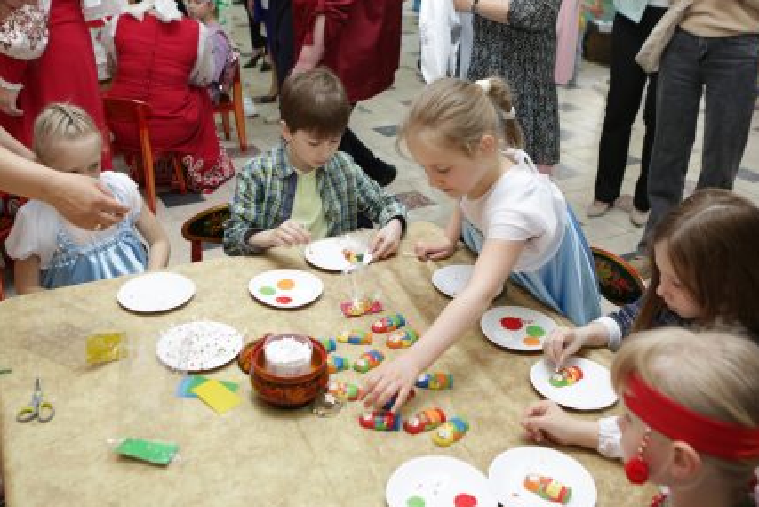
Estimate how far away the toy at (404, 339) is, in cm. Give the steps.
Edges: (386, 345), (417, 332)
Physical size across the line of sight ≈ 7.2 cm
Apparent size = √((417 - 386)² + (345 - 332)²) = 34 px
Focal length ≈ 680 px
Distance = focal length × physical size / apparent size = 680 × 7.2 / 34 = 144.0 cm
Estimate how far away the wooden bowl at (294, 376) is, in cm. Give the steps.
Edges: (248, 372), (329, 372)
Physical size across the line of sight ≈ 14.8 cm
Apparent size = 329 - 248 = 81 px
Distance = focal length × physical size / apparent size = 680 × 14.8 / 81 = 124.2 cm
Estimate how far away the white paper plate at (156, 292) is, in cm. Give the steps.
Edges: (116, 298), (196, 287)
Physical size across the line of sight ≈ 19.0 cm
Apparent size = √((196 - 116)² + (298 - 287)²) = 81 px
Distance = focal length × physical size / apparent size = 680 × 19.0 / 81 = 159.5 cm
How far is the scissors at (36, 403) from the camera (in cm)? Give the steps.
Edges: (37, 378), (37, 422)
Physical size across the line of sight ≈ 7.9 cm
Apparent size = 422 - 378 = 44 px
Distance = focal length × physical size / apparent size = 680 × 7.9 / 44 = 122.1 cm
